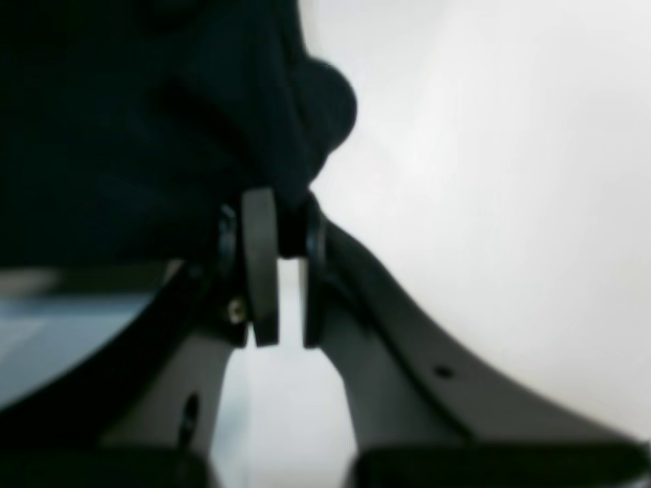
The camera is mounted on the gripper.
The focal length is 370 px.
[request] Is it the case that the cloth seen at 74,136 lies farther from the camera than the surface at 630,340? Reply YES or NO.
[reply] NO.
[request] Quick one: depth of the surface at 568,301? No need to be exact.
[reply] I'd say 23 centimetres.
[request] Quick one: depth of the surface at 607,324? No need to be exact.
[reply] Estimated at 24 centimetres.
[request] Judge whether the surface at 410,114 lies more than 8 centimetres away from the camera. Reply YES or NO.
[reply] YES.
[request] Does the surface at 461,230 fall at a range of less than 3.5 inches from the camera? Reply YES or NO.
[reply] NO.
